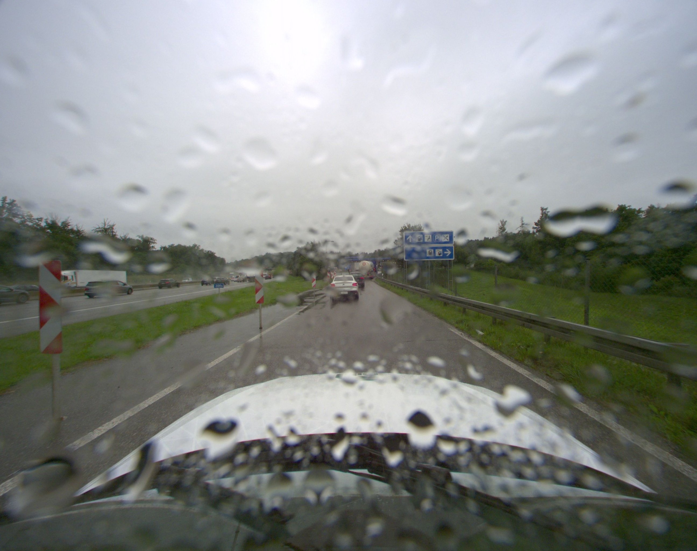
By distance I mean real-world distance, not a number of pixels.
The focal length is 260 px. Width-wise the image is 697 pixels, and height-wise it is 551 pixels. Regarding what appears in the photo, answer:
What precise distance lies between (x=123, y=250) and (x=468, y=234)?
77.4 feet

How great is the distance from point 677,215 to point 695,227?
432 cm

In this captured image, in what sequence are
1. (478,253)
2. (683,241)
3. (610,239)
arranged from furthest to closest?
(610,239) > (683,241) > (478,253)

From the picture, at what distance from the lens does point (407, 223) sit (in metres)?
42.9

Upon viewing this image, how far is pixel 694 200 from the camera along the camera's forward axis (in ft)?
184

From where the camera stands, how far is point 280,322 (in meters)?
7.97

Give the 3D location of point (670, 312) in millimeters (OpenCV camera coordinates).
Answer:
(38789, 4645, 31863)

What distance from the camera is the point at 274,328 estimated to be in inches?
307

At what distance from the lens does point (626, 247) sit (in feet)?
196

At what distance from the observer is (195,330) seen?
797cm

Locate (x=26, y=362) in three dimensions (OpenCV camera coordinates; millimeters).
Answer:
(-6004, 1601, 4792)

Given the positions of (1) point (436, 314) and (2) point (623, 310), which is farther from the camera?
(2) point (623, 310)

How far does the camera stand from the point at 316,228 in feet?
57.7

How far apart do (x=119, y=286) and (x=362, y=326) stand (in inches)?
222

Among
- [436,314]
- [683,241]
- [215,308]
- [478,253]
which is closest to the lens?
[436,314]

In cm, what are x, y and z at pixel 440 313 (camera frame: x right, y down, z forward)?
(321, 143, 969)

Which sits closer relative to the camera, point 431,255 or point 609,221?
point 431,255

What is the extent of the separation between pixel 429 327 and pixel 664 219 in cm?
9483

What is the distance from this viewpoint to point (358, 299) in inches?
617

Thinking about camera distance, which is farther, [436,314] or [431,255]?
[431,255]

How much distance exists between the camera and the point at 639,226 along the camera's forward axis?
65011 millimetres

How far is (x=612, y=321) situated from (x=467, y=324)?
35.3 meters

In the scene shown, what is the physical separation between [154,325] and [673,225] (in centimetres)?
9745
